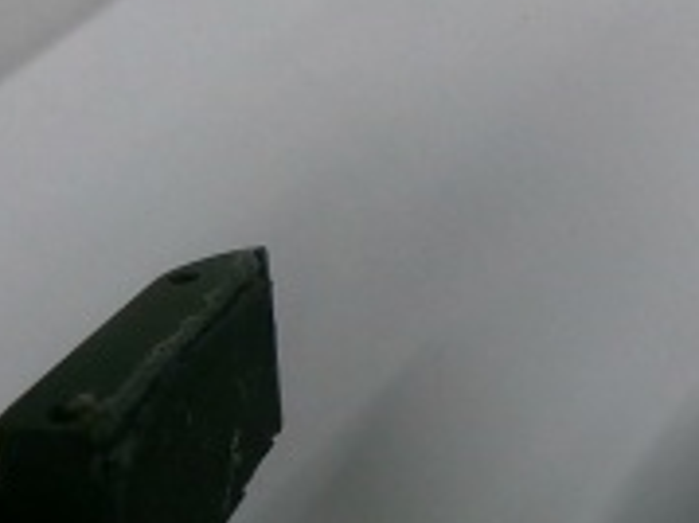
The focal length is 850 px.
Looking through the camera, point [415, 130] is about 15 centimetres away.
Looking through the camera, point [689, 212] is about 13 centimetres away.
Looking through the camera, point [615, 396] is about 12 centimetres away.
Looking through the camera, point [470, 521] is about 12 centimetres away.
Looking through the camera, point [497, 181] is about 14 centimetres away.
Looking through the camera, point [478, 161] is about 14 centimetres away.
